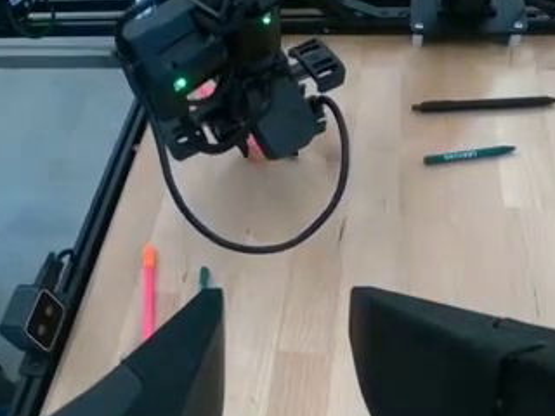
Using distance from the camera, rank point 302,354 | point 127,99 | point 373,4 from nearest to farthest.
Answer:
1. point 302,354
2. point 373,4
3. point 127,99

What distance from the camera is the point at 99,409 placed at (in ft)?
0.19

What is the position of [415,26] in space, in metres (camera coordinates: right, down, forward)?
(0.159, -0.211, 0.663)

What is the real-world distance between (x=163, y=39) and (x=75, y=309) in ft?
0.89

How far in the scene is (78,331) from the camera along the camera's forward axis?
504mm

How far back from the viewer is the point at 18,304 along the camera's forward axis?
46.1 centimetres

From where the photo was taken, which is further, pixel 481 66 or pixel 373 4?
pixel 373 4

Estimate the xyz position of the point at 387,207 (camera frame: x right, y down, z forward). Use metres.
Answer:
(0.105, -0.001, 0.548)

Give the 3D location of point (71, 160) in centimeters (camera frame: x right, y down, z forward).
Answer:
(-69.8, -16.1, 185.2)

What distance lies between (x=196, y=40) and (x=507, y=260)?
1.065 ft

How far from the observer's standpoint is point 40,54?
2240mm

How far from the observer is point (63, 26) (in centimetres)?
77.4

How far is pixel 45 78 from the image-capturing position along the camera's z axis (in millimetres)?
2141

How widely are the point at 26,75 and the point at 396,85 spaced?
1945 millimetres

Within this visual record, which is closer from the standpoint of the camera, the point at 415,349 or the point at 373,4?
the point at 415,349

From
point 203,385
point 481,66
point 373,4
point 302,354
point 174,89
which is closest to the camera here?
point 203,385

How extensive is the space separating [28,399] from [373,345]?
460 mm

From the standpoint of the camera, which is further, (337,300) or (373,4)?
(373,4)

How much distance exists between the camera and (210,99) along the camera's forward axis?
48.0 centimetres

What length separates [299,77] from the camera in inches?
21.15

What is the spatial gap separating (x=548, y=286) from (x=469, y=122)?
0.650 ft

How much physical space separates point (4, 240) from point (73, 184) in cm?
27.5

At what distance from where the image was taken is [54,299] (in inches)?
19.07
